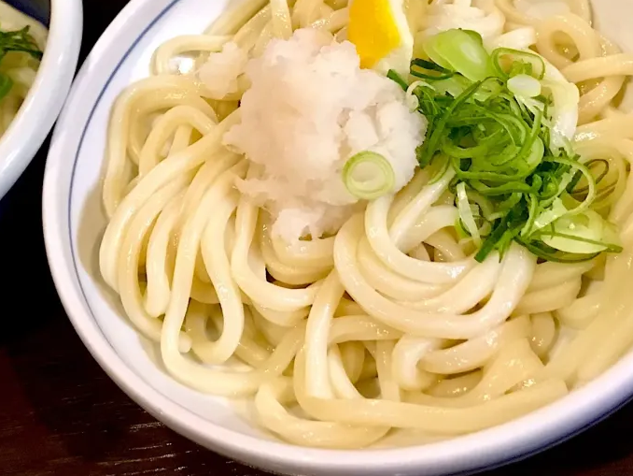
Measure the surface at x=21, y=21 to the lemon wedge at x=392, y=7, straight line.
Straight line: 16.4 cm.
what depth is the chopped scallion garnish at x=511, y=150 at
It's 32.6 cm away.
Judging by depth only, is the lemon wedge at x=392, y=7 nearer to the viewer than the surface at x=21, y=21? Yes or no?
Yes.
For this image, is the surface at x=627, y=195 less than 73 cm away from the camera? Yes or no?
Yes.
